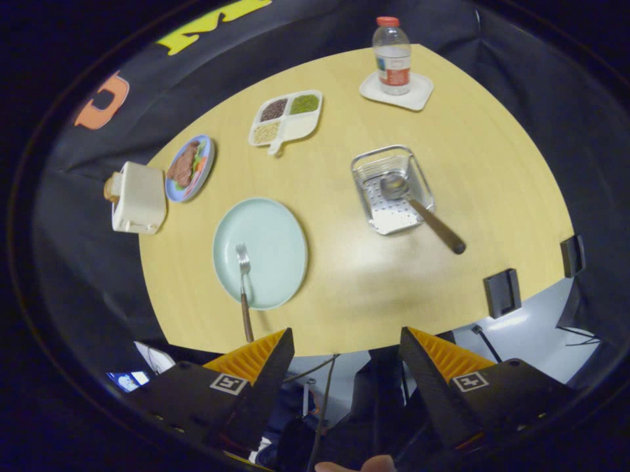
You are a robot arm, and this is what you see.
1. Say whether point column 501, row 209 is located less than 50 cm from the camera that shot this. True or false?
True
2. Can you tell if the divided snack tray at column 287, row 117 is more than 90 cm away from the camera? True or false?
False
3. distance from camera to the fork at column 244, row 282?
That's 36.6 cm.
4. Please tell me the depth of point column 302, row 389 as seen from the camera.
The camera is 92.1 cm from point column 302, row 389.
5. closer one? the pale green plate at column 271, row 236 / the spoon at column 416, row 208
Should be the spoon.
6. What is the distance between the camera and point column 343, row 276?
That's 30.8 cm.
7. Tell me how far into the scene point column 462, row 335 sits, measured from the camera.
76.0 cm.
